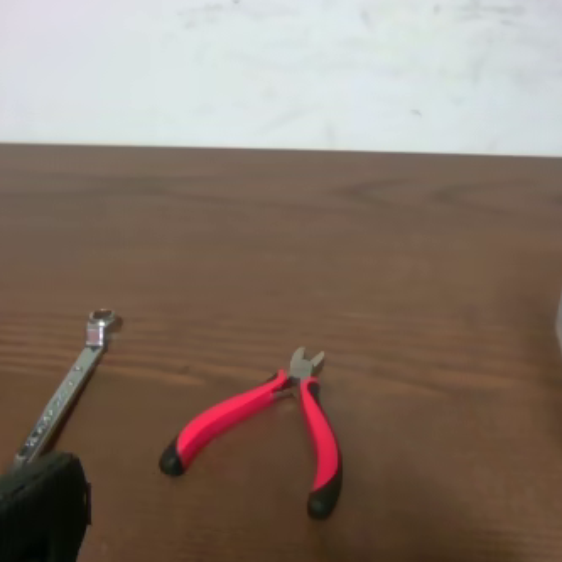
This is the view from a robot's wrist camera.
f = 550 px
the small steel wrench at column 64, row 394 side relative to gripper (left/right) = Left
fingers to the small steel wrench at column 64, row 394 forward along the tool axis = 172 mm
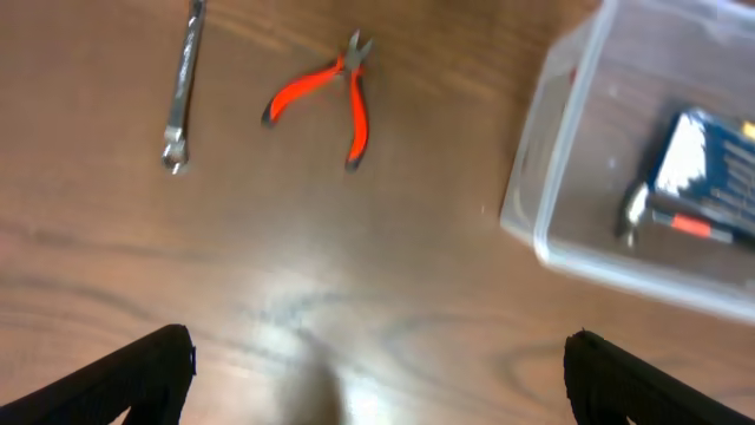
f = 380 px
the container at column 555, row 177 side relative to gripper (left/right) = Right
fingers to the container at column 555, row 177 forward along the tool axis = 151 mm
